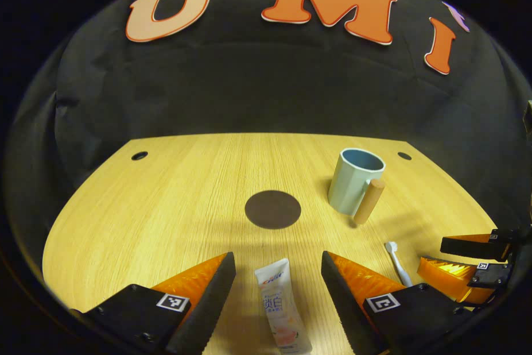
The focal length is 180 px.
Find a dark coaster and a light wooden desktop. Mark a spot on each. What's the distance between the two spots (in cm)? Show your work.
Dark coaster: pixel (272, 209), depth ≈ 25.2 cm
Light wooden desktop: pixel (152, 219), depth ≈ 21.0 cm
Difference across the image ≈ 17.5 cm
Depth difference = 25.2 − 21.0 = 4.2 cm
Total distance = √(difference across the image² + depth difference²) = √(17.5² + 4.2²) = 18.0 cm
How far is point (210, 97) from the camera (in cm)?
37.5
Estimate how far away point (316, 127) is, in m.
0.468
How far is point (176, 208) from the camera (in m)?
0.234
